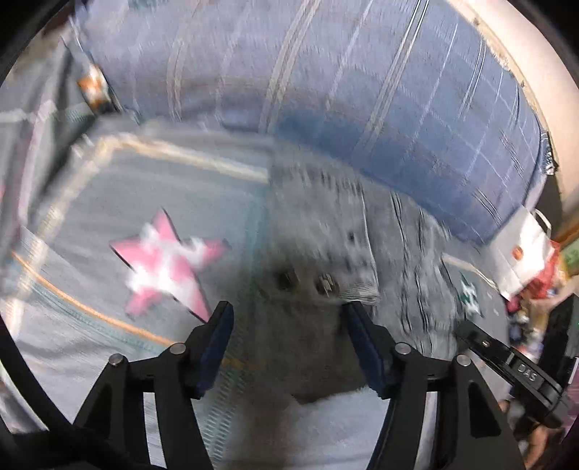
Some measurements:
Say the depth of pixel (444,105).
Maybe 25.3 cm.

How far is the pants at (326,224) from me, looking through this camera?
24.1 cm from the camera.

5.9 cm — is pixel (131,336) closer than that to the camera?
No.

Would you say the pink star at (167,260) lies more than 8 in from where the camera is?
No.

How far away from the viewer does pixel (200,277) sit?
Approximately 16.2 cm.

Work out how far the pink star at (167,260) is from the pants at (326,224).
Estimated: 16.5 cm.

